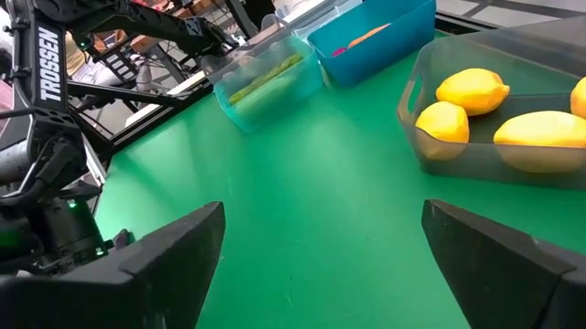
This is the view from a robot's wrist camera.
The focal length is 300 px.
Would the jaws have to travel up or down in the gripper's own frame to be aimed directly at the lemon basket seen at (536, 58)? up
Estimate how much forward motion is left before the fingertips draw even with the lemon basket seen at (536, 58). 0.241 m
